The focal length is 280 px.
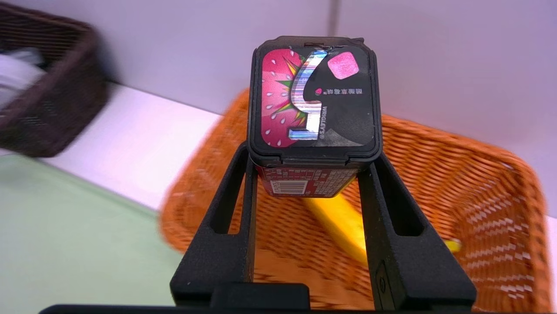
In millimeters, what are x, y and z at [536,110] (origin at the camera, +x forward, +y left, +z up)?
(243, -222, 42)

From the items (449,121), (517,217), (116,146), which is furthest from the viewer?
(116,146)

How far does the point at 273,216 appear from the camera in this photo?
1.040 feet

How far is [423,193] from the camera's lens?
1.046 feet

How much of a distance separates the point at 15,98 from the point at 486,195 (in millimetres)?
494

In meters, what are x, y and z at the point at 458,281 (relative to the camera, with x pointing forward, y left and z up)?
(0.064, -0.041, -0.028)

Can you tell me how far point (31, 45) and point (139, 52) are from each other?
0.646 feet

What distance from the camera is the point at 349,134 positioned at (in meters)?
0.084

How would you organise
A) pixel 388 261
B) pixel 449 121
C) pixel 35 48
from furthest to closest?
pixel 35 48
pixel 449 121
pixel 388 261

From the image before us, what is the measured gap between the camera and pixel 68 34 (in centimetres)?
38.2

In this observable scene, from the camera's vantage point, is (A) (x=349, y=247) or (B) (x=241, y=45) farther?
(B) (x=241, y=45)

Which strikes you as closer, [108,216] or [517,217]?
[517,217]

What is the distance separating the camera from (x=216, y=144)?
0.281 m

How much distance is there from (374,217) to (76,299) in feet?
1.070

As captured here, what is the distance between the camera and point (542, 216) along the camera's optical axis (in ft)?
0.751

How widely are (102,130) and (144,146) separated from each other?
0.077m

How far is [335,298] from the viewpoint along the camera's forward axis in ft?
0.778

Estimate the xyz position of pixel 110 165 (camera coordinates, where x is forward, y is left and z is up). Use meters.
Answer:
(0.373, 0.226, -0.010)

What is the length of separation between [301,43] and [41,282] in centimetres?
36.2

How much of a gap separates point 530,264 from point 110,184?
43.1 cm

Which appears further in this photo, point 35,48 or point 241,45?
point 35,48

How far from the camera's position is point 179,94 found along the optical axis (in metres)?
0.417

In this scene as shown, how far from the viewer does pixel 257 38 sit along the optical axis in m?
0.288
